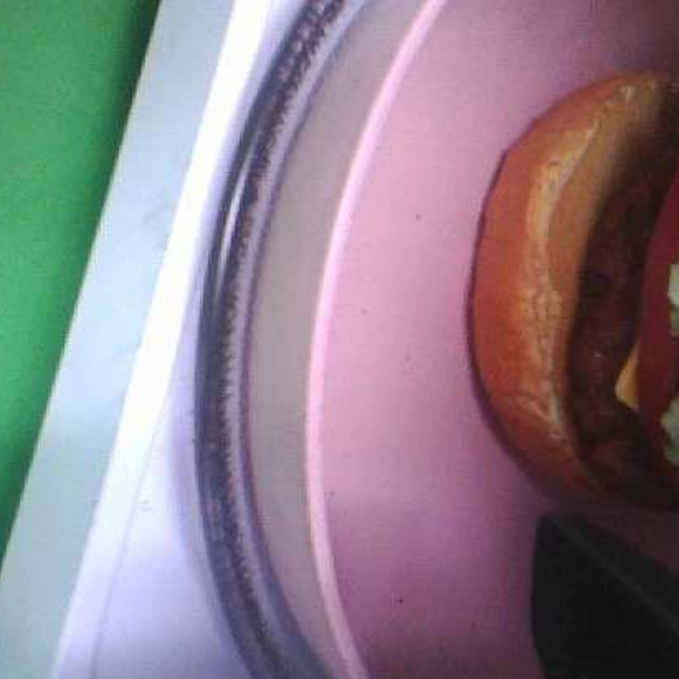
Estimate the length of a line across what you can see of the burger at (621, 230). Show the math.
Real span: about 10.1 cm
Opposite edges: (621, 75), (621, 496)
Apparent span = 496 - 75 = 421 px
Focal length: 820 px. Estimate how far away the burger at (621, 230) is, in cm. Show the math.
Depth = focal length * real span / apparent span = 820 * 10.1 / 421 = 19.7 cm
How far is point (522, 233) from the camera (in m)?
0.191
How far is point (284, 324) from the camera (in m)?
0.141
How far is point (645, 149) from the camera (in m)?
0.193
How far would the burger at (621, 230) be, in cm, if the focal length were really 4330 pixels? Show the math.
Depth = focal length * real span / apparent span = 4330 * 10.1 / 421 = 103.9 cm
